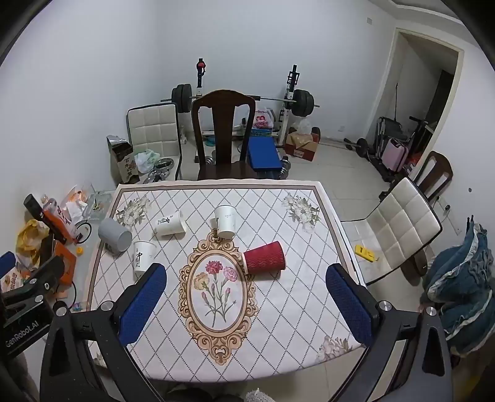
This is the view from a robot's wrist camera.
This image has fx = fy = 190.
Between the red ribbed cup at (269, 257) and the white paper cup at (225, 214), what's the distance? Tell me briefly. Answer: Somewhere around 19.2 centimeters.
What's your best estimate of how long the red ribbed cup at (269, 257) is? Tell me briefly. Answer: close to 10.7 centimeters
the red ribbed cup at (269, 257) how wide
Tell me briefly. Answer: Around 6.9 centimeters, I'd say.
